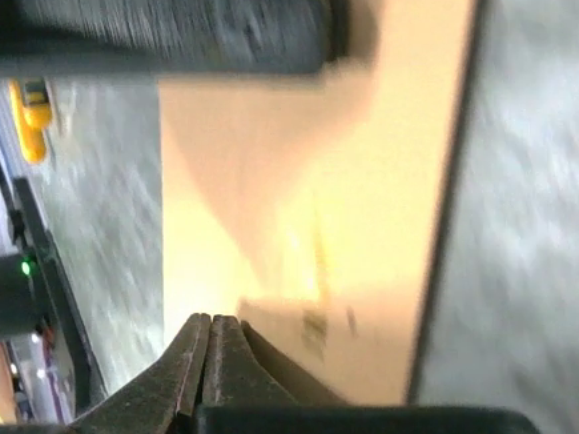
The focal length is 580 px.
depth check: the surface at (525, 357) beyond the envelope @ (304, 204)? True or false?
False
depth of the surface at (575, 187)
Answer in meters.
0.069 meters from the camera.
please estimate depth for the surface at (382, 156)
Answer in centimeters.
9.2 centimeters from the camera.
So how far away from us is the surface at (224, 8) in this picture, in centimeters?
About 9.1 centimeters.
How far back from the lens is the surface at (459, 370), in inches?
It's about 3.4 inches away.
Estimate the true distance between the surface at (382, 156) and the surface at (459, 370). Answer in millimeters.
34 millimeters
